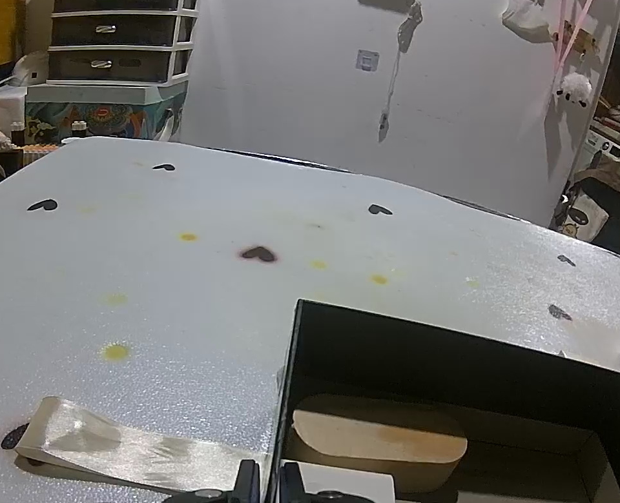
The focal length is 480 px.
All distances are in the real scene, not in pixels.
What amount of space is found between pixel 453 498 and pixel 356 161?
1.22 metres

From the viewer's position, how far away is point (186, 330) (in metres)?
0.29

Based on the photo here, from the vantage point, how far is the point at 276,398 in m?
0.26

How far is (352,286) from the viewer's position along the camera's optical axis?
0.39 metres

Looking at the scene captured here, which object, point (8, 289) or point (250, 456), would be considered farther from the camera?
point (8, 289)

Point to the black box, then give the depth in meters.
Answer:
(467,355), 0.226 meters

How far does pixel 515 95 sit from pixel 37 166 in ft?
3.98

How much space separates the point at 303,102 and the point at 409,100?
0.29 metres

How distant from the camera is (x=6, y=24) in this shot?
1.11m

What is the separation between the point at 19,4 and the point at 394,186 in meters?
1.29

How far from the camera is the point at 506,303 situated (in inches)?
16.53

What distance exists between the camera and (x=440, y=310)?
380 mm

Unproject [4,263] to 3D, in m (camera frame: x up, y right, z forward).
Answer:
(0.002, -0.236, 0.324)

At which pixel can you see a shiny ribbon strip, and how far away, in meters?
(131, 448), 0.201 meters

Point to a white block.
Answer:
[347,487]

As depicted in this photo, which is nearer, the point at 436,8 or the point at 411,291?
the point at 411,291

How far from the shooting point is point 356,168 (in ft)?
4.50

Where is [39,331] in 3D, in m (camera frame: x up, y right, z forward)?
(-0.043, -0.168, 0.264)

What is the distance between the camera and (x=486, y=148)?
1322mm

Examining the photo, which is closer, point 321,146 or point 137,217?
point 137,217
